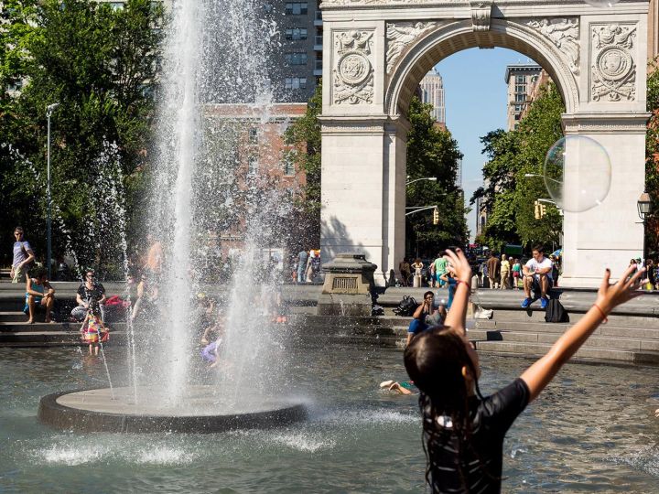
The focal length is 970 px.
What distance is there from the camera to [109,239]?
43.0m

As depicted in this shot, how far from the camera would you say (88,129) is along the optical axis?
39.5 meters

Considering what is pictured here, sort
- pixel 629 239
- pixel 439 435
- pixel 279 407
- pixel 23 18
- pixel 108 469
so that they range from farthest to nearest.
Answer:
pixel 23 18 → pixel 629 239 → pixel 279 407 → pixel 108 469 → pixel 439 435

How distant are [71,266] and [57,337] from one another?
2545 centimetres

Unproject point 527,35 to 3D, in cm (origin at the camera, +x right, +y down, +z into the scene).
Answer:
(572, -612, 2803)

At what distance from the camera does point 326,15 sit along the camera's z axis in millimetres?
28938

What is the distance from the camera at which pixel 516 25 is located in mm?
28047

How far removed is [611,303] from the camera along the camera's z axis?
3.18m

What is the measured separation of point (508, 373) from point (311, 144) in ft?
127

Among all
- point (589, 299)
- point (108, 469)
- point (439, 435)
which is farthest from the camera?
point (589, 299)

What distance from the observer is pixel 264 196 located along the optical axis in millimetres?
46406

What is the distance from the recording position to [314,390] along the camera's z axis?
1249 cm

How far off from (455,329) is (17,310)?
18.0 m

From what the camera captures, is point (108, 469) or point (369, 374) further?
point (369, 374)

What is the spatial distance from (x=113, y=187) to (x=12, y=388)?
28328 millimetres

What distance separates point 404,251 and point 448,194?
39.4 metres

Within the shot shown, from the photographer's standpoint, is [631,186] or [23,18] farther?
[23,18]

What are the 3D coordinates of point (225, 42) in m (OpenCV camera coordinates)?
(-5.06, -9.97, 47.31)

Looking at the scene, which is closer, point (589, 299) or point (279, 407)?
point (279, 407)

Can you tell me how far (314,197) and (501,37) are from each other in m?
23.5

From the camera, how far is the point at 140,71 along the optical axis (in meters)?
41.9

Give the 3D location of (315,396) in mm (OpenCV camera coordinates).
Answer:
(-172, 1818, 11797)

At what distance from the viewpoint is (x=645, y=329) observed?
1812 cm
